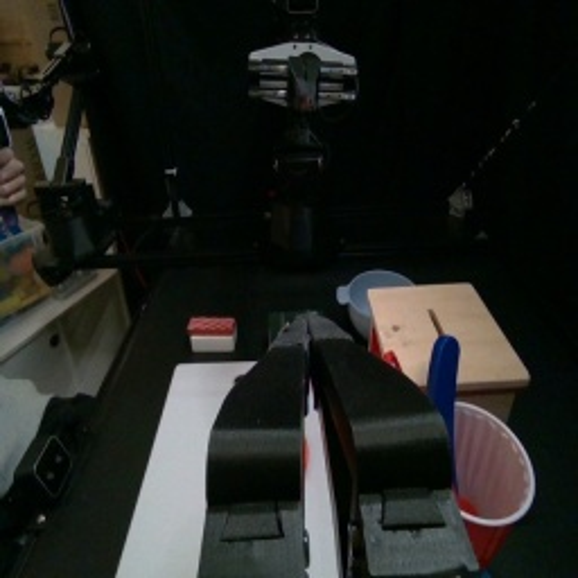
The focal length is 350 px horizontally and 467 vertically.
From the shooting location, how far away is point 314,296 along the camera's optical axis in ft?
2.23

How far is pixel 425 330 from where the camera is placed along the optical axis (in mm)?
427

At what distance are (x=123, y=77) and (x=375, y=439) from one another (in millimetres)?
947

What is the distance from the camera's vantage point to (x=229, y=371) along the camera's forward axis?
1.797ft

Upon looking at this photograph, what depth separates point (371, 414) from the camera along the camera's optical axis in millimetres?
77

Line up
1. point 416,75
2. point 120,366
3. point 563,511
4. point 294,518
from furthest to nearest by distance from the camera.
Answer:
point 416,75
point 120,366
point 563,511
point 294,518

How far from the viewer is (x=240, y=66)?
2.692 ft

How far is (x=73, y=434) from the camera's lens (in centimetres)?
46.5

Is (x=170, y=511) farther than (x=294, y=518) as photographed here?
Yes

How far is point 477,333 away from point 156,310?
1.789 feet

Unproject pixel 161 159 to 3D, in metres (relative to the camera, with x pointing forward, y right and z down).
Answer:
(0.905, -0.323, -0.252)

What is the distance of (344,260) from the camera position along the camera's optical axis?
0.77 metres

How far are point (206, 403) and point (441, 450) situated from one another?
467 millimetres

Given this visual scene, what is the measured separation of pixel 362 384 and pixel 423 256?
2.418 ft

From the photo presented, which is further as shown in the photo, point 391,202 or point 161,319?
point 391,202

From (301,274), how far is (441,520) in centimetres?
67.4

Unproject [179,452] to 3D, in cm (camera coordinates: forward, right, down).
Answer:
(44.7, -13.6, 15.5)

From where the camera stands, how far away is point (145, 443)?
461mm

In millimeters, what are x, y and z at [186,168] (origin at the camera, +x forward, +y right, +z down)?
(911, -260, -235)

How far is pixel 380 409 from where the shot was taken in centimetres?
7.9

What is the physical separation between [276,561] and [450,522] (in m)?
0.03

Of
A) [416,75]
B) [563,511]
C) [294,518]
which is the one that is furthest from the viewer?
[416,75]

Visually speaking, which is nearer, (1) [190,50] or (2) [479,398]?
(2) [479,398]
